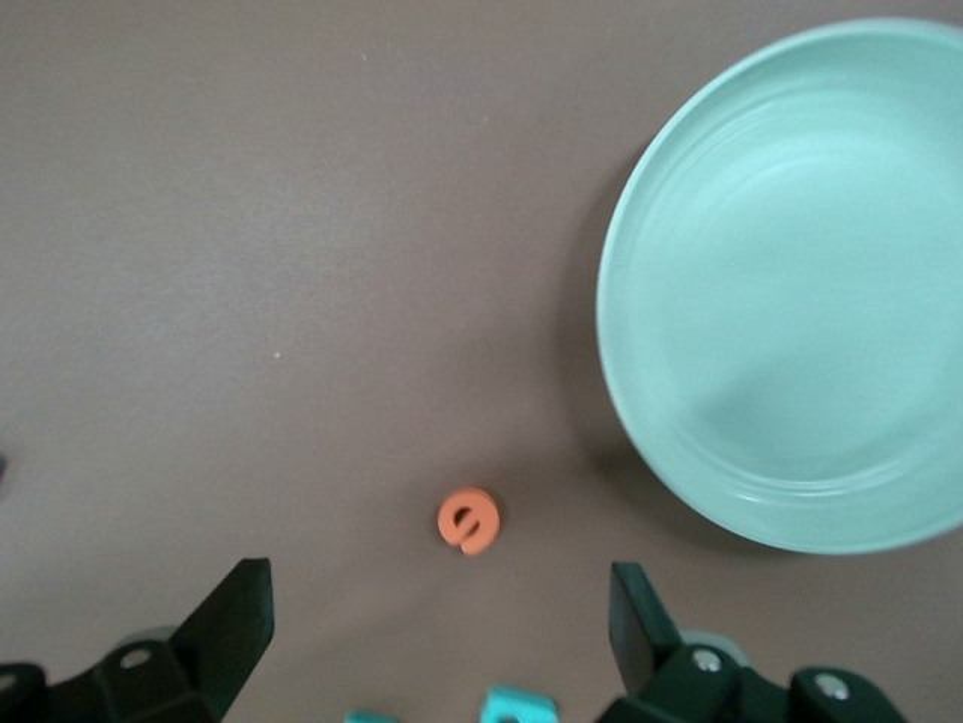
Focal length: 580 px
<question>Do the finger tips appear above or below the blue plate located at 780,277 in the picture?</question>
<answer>Below.</answer>
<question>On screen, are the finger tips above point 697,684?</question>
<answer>Yes.</answer>
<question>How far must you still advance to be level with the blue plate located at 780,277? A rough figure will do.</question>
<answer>9cm.</answer>
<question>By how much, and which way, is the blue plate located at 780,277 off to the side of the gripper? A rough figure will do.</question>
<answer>13cm right.</answer>
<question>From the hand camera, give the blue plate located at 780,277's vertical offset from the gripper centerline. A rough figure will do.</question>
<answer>9cm up.</answer>
